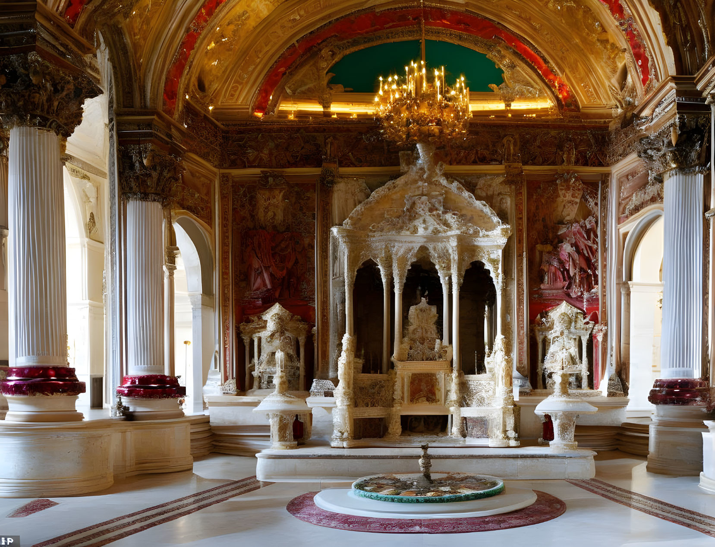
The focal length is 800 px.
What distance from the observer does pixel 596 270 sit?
16.4 meters

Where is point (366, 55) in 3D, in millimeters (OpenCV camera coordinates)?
(202, -4640, 16984)

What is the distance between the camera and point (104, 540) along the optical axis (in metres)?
7.29

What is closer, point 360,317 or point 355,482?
point 355,482

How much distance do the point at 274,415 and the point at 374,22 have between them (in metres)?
8.84

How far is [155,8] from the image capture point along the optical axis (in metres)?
12.9

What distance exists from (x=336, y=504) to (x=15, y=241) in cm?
499

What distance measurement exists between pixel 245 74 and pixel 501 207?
236 inches

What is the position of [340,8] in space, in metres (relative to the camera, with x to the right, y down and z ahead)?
(-0.35, -5.42, 16.36)

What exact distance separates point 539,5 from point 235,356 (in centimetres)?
929

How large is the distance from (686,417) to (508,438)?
276 cm

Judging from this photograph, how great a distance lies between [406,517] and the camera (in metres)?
8.18

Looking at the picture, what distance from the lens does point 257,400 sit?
15.6 metres

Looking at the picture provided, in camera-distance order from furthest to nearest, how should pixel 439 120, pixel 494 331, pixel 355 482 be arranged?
pixel 494 331 → pixel 439 120 → pixel 355 482

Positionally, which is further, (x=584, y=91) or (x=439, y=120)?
(x=584, y=91)

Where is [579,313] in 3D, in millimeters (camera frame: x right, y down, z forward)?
(4483, 801, 16094)

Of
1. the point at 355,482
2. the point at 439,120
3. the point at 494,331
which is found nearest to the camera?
the point at 355,482

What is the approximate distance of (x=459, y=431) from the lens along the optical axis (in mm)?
14062

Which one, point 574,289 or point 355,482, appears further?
point 574,289

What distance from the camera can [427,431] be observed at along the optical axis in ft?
48.8

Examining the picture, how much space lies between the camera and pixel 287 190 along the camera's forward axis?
1666 centimetres

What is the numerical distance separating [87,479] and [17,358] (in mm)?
1722

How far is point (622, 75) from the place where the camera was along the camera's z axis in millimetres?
15820
